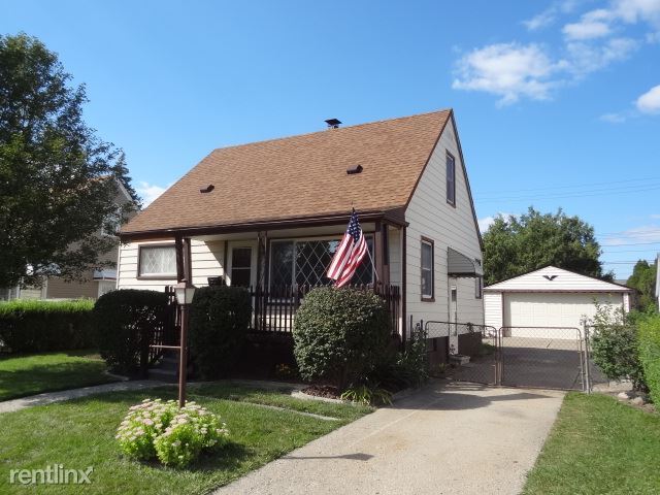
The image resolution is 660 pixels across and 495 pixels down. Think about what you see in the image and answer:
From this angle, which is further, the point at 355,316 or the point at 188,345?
the point at 188,345

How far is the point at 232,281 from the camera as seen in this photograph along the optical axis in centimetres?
1337

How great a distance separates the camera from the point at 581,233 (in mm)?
47969

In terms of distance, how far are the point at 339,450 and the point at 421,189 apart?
25.2ft

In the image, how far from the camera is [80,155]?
936 cm

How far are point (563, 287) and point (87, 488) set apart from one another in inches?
981

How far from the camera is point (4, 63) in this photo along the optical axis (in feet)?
31.0

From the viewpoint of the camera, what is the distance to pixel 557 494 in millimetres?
4543

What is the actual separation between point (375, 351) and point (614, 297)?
2090 cm

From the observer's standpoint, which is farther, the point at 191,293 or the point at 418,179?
the point at 418,179

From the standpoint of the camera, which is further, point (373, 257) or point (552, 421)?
point (373, 257)

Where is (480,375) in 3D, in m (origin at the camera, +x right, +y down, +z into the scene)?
(3.54, 3.03, 11.96)

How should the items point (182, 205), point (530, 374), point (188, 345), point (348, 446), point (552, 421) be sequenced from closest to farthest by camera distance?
point (348, 446), point (552, 421), point (188, 345), point (530, 374), point (182, 205)

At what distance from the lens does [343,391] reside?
866 centimetres

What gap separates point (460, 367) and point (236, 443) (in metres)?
8.69

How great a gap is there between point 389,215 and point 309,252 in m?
2.90

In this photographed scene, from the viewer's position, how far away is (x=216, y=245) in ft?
44.9

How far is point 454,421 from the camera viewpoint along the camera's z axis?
735 centimetres

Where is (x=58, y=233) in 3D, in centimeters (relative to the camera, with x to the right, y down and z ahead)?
(-500, -26, 931)

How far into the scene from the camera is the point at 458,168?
51.2ft

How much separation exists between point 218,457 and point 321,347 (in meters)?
3.05

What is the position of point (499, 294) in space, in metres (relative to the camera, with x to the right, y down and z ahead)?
(9.08, 2.51, 27.12)

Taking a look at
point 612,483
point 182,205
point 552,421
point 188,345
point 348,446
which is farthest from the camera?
point 182,205
